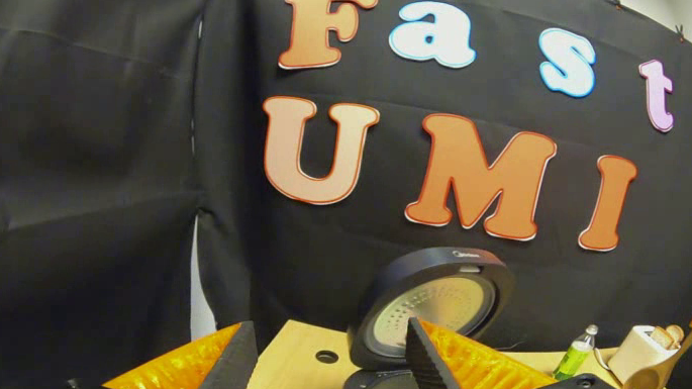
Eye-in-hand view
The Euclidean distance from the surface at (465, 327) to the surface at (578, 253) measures 55.7cm.
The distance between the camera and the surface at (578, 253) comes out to 74.2cm.
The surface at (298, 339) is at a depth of 78.9cm.
